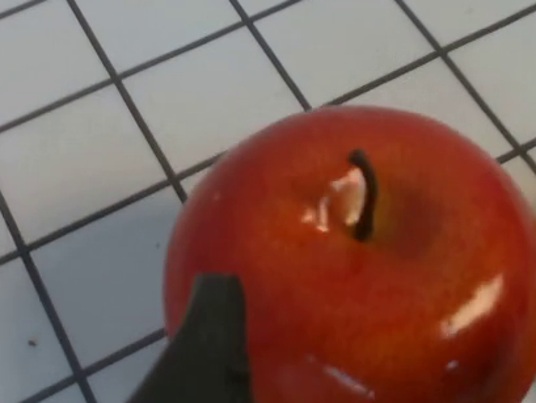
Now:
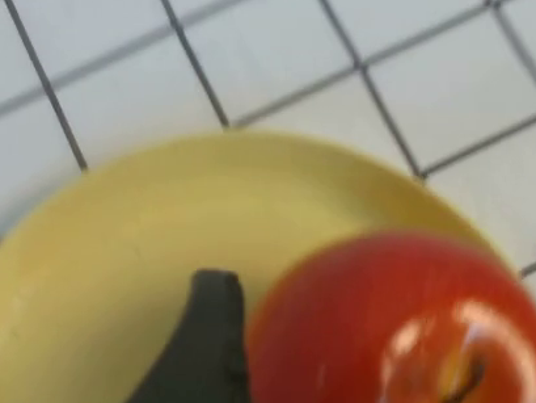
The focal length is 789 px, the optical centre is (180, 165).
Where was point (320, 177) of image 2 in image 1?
out of view
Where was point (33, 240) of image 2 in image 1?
out of view
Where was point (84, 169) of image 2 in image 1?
out of view
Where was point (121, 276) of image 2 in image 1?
out of view
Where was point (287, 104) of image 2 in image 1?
out of view
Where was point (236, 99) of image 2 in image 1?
out of view
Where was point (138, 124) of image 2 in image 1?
out of view
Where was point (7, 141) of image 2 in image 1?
out of view
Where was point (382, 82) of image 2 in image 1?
out of view
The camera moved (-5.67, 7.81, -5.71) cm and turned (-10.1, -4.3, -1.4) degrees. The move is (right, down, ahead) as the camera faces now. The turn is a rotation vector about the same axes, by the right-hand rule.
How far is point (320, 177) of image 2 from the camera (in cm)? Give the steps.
Same point in image 1: out of view, so can't triangulate
Depth ≈ 24.4 cm
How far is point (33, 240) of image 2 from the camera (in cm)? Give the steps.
Same point in image 1: out of view, so can't triangulate
Depth ≈ 24.5 cm
